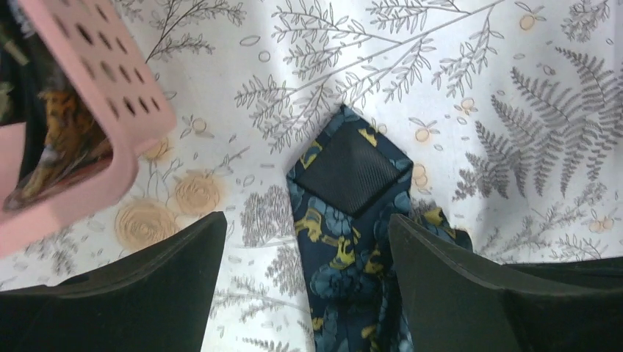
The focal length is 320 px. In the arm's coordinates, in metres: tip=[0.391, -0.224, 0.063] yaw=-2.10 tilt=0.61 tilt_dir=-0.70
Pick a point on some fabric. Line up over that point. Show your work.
Fabric: pixel (256, 97)
Where the gripper would land: (300, 188)
Gap right in the image ≈ -0.025 m
Gap up in the image ≈ 0.055 m
Image right, in the arm's axes = (cos(yaw), sin(yaw)) = (cos(-2.10), sin(-2.10)) = (-0.505, -0.863)
Image up, in the arm's axes = (-sin(yaw), cos(yaw)) = (0.863, -0.505)
Move = gap right × image right + gap up × image up = -0.025 × (-0.505, -0.863) + 0.055 × (0.863, -0.505) = (0.060, -0.006) m
New position = tip + move = (0.391, -0.224) + (0.060, -0.006) = (0.451, -0.230) m
Length of the move = √(0.060² + (-0.006)²) = 0.060 m
Already lined up (within 0.02 m)? 0.060 ≥ 0.02, so no
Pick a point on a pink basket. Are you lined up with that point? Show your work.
Pink basket: pixel (81, 28)
Where the gripper would land: (300, 188)
Gap right in the image ≈ -0.084 m
Gap up in the image ≈ 0.081 m
Image right, in the arm's axes = (cos(yaw), sin(yaw)) = (cos(-2.10), sin(-2.10)) = (-0.505, -0.863)
Image up, in the arm's axes = (-sin(yaw), cos(yaw)) = (0.863, -0.505)
Move = gap right × image right + gap up × image up = -0.084 × (-0.505, -0.863) + 0.081 × (0.863, -0.505) = (0.112, 0.032) m
New position = tip + move = (0.391, -0.224) + (0.112, 0.032) = (0.503, -0.192) m
Length of the move = √(0.112² + 0.032²) = 0.116 m
Lined up (within 0.02 m)? 0.116 ≥ 0.02, so no
